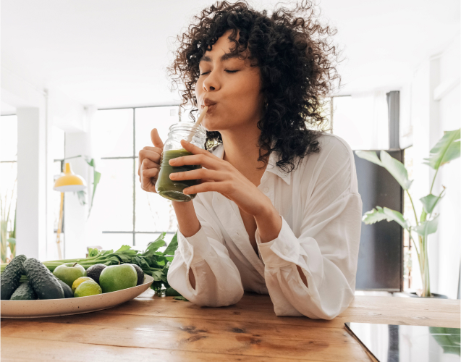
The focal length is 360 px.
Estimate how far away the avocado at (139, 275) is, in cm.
106.0
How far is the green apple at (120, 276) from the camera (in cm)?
97.6
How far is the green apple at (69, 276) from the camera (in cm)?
99.0
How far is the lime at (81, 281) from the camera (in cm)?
95.1
